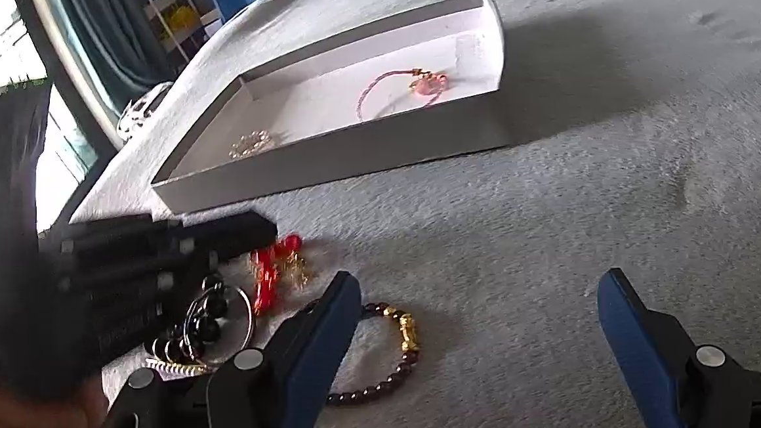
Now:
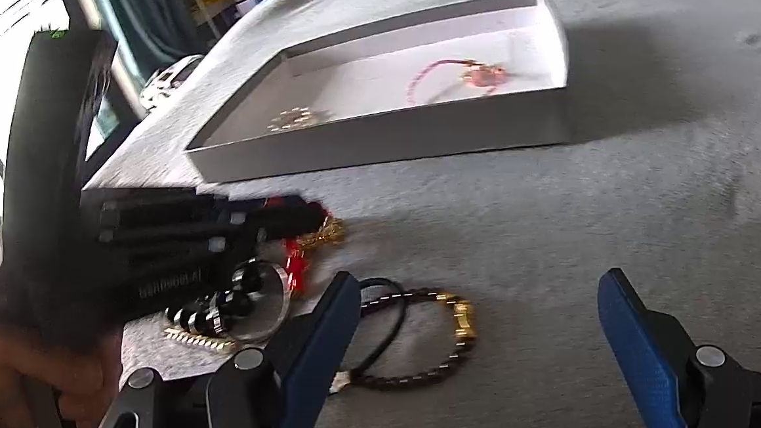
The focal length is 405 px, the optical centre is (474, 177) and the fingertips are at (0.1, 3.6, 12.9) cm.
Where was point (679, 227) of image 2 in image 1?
[623, 223]
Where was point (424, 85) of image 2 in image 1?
[372, 99]
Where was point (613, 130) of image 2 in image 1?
[556, 128]
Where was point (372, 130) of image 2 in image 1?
[325, 149]
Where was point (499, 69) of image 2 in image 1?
[443, 75]
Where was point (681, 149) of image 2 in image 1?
[627, 140]
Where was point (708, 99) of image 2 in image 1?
[657, 85]
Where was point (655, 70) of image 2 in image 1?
[602, 61]
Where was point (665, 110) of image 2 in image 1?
[611, 101]
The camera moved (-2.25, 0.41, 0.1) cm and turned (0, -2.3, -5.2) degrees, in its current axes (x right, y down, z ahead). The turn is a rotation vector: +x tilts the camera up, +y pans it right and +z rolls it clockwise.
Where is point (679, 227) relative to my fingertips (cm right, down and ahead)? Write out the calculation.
Match in image 1: (623, 223)
Lens distortion: too large to triangulate
Estimated depth ≈ 16.6 cm
Right of the camera ≈ 9.3 cm
Down from the camera ≈ 2.3 cm
Offset = (right, down, depth) − fingertips = (9.3, 2.3, 16.6) − (0.1, 3.6, 12.9) = (9.2, -1.3, 3.7) cm
Between the fingers? no
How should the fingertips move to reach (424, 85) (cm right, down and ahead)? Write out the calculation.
Match in image 1: (372, 99)
Lens distortion: too large to triangulate
Estimated depth ≈ 31.7 cm
Right of the camera = (x − centre x) × depth ÷ focal length = (424 − 474) × 31.7 ÷ 405 = -3.9 cm
Down from the camera = (y − centre y) × depth ÷ focal length = (85 − 177) × 31.7 ÷ 405 = -7.2 cm
Offset = (right, down, depth) − fingertips = (-3.9, -7.2, 31.7) − (0.1, 3.6, 12.9) = (-4.0, -10.8, 18.8) cm
Between the fingers? no
